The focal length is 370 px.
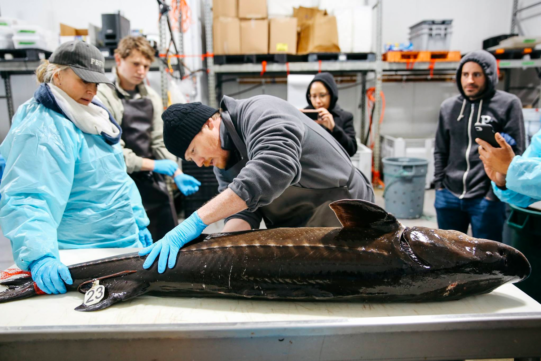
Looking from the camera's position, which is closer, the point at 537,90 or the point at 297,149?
the point at 297,149

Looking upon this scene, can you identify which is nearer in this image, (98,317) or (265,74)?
(98,317)

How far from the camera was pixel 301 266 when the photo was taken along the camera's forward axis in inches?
52.9

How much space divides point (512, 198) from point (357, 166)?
108 inches

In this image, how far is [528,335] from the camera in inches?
45.4

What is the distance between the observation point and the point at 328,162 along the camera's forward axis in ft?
5.51

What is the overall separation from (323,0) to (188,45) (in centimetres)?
244

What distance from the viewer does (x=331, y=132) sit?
3.13 metres

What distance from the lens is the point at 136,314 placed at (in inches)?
50.6

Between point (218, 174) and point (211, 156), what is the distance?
209 mm

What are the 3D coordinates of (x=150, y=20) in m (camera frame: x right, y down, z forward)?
(-2.01, -2.69, 6.21)

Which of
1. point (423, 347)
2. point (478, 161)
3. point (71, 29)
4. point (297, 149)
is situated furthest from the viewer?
point (71, 29)

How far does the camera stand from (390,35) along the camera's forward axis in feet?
22.4

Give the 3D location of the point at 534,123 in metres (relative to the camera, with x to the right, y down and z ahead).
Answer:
(3.37, -0.72, 4.72)

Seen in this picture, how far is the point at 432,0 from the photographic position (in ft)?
22.2

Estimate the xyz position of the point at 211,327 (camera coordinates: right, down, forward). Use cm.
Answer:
(-18, 45, 112)

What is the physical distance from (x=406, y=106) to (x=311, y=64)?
257cm

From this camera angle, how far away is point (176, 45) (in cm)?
525

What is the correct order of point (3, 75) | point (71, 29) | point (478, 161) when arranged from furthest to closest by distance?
point (3, 75) > point (71, 29) > point (478, 161)

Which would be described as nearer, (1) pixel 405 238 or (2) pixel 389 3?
(1) pixel 405 238

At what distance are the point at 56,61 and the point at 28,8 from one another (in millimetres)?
5907

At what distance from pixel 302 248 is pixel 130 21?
20.3ft

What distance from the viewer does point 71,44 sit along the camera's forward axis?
1659 millimetres
